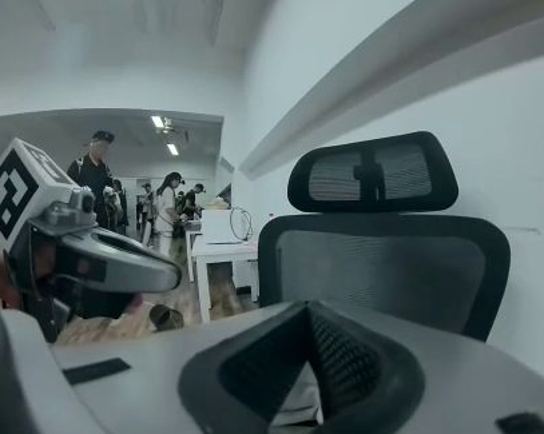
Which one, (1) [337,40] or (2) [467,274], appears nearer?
(2) [467,274]

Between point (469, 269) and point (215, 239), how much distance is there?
157.2cm

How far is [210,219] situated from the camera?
5.202 ft

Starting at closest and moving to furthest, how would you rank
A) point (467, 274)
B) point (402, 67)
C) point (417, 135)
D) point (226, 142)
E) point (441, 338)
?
point (441, 338), point (467, 274), point (417, 135), point (402, 67), point (226, 142)

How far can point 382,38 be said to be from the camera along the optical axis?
1.103 feet

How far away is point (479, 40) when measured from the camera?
191 mm

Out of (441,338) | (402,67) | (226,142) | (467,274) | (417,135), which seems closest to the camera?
(441,338)

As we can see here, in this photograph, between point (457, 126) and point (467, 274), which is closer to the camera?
point (467, 274)

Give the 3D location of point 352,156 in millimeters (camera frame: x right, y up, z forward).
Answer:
(175, 132, 407)

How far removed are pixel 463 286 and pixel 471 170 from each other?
24.1cm

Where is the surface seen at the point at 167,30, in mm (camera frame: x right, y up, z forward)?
(-1144, 1785, 1477)

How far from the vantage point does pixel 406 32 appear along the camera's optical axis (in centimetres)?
29.5

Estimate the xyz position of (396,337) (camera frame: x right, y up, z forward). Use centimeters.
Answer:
(4.6, -4.9, 6.5)

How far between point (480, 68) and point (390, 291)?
1.690 feet

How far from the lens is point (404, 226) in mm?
323

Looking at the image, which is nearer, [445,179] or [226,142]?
[445,179]

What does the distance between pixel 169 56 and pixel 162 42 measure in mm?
188

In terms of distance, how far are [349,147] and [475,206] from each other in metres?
0.304

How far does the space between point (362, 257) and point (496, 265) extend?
0.801 feet

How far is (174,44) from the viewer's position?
5.101 ft

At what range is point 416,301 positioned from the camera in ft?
0.966

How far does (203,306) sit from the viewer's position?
131.1 centimetres

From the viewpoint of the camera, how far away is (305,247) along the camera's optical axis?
45.9cm
